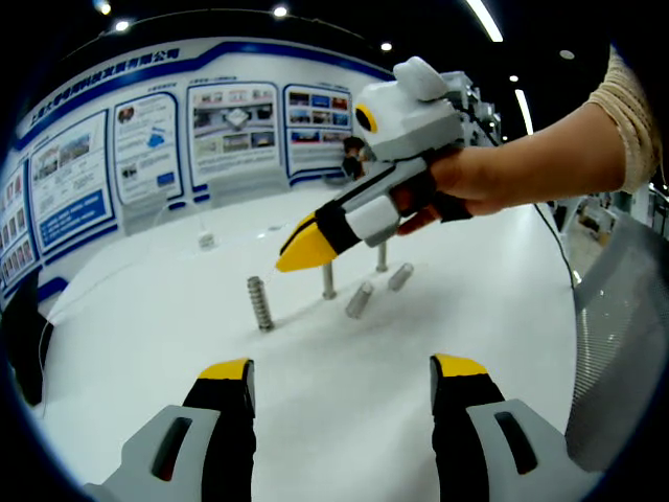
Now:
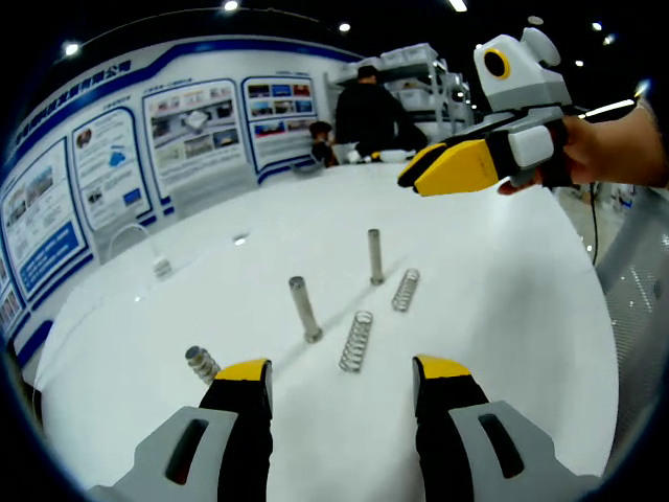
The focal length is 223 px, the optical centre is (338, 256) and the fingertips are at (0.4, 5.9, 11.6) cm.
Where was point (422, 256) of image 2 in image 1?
[419, 258]
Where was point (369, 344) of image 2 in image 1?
[368, 305]
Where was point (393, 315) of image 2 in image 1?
[388, 291]
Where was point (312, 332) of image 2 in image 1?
[329, 292]
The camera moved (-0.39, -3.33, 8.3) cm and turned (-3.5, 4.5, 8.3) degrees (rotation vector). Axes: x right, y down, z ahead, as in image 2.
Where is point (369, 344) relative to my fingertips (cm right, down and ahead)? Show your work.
In image 1: (368, 305)
Lens distortion: too large to triangulate
Depth ~ 16.2 cm
Right of the camera ~ 2.4 cm
Down from the camera ~ 6.8 cm
From the fingertips = (right, down, depth) - fingertips = (2.4, 6.8, 16.2) - (0.4, 5.9, 11.6) = (2.0, 0.9, 4.6) cm
Between the fingers? no
